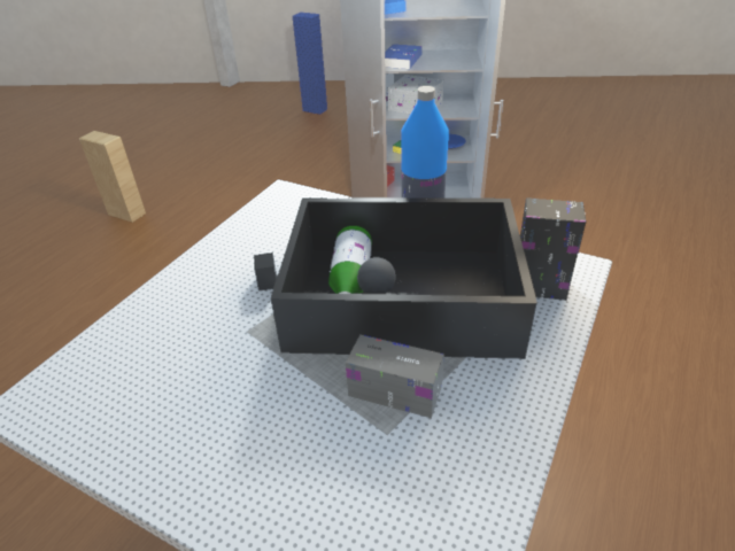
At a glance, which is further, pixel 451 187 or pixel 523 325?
pixel 451 187

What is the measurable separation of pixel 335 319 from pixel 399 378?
0.149 meters

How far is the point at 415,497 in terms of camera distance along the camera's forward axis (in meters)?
0.715

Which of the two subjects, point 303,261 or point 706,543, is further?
point 706,543

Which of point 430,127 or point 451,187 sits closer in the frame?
point 430,127

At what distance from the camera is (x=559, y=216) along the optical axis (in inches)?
35.82

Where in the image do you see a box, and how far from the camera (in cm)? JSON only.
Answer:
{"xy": [395, 375], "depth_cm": 78.0}

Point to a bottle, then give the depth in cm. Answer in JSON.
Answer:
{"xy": [349, 260], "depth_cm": 99.8}

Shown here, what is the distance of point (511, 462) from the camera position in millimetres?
750

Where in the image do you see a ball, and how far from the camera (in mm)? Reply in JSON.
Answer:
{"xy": [376, 276], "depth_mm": 932}

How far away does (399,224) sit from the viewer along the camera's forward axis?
1.090m

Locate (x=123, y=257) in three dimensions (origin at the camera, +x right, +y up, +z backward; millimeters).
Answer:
(-1004, 73, -2284)

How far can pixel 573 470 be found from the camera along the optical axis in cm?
146.1

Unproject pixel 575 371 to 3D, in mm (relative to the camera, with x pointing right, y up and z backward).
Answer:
(327, -150, -871)

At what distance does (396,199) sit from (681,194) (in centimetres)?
200.0

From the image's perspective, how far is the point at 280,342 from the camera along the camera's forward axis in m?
0.908

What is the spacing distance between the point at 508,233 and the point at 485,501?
1.540 feet

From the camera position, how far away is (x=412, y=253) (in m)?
1.124

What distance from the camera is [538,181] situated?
8.683 ft

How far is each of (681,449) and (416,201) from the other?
1.065m
